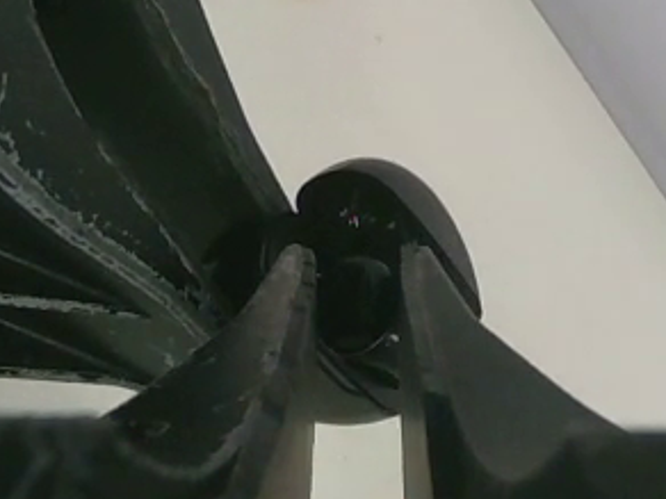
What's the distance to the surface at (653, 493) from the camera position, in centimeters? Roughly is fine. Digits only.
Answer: 3
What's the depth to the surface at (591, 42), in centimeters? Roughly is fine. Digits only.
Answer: 67
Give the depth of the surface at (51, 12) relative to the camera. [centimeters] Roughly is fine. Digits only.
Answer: 14
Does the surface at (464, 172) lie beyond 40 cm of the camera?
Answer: yes
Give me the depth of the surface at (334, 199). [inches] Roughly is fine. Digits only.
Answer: 6
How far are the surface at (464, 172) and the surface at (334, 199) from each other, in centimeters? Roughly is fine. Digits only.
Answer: 40
